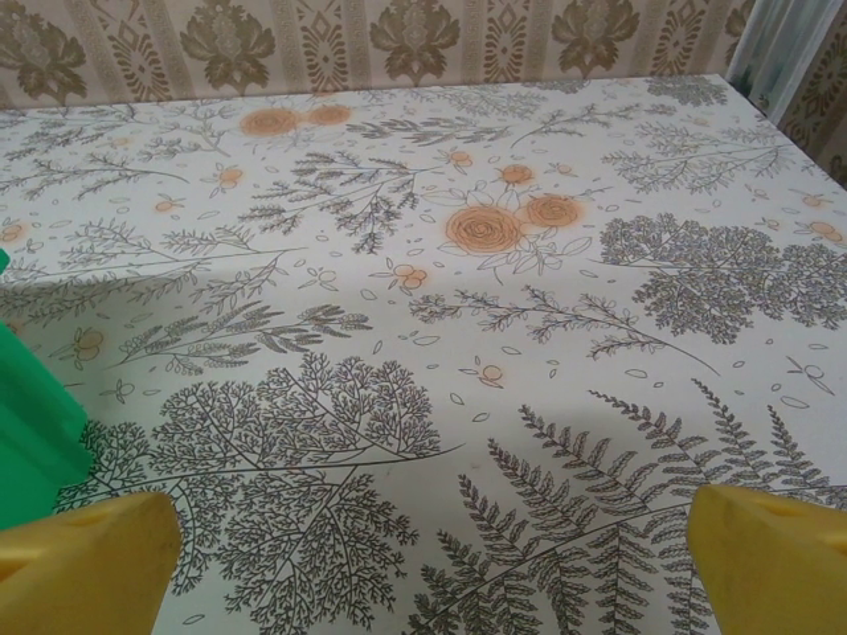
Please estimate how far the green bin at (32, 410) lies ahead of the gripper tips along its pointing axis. 5.9 cm.
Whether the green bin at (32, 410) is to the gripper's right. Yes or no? No.
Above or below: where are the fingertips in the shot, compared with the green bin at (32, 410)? Below.
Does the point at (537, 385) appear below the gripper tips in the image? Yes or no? No.
